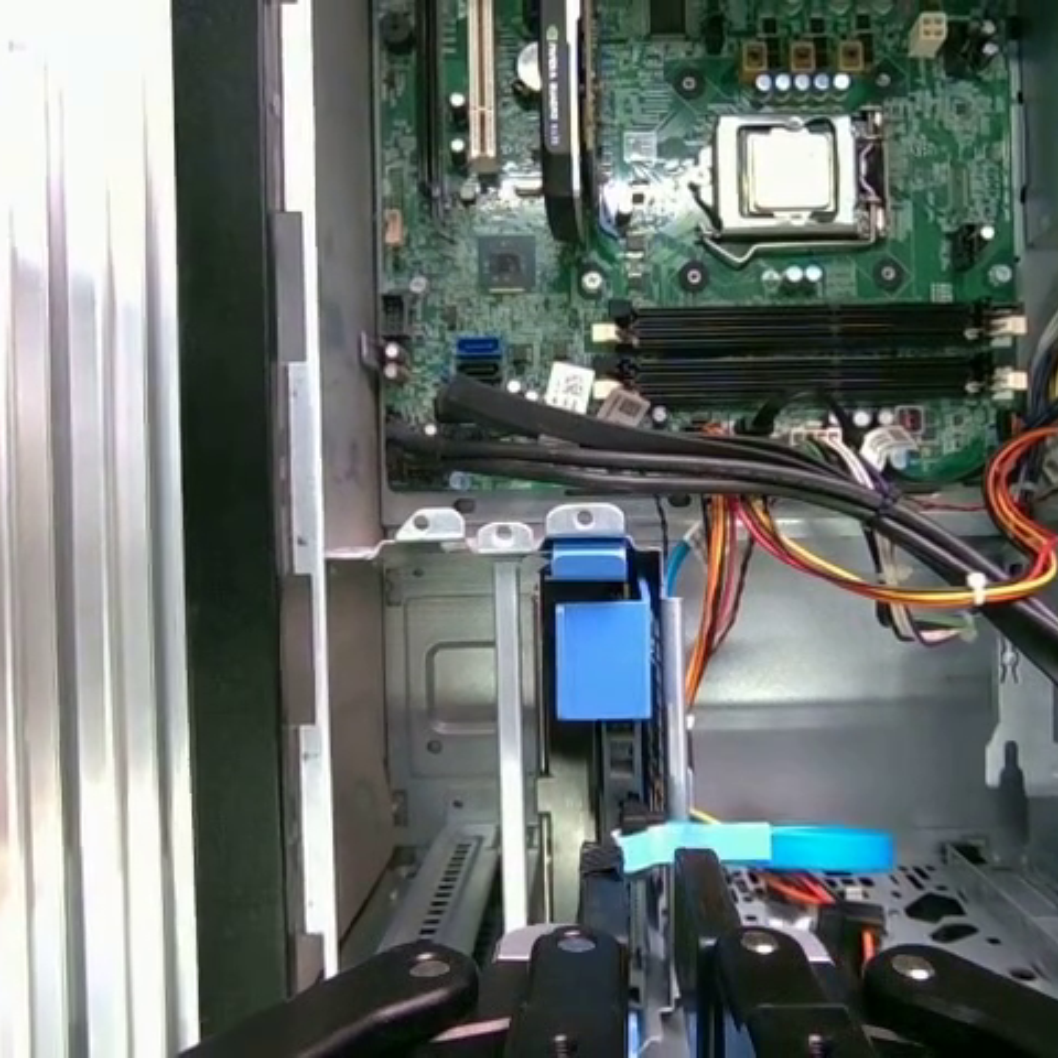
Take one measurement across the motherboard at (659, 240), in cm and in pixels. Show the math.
True size: about 24.3 cm
Edge pixels: (382, 240), (1015, 240)
Apparent size = 1015 - 382 = 633 px
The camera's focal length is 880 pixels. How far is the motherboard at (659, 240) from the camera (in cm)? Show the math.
Depth = focal length * true size / apparent size = 880 * 24.3 / 633 = 33.8 cm
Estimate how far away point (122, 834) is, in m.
0.350
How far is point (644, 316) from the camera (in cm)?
32.6
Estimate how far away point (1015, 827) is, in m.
0.348
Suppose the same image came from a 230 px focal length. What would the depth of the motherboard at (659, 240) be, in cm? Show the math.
Depth = focal length * true size / apparent size = 230 * 24.3 / 633 = 8.8 cm
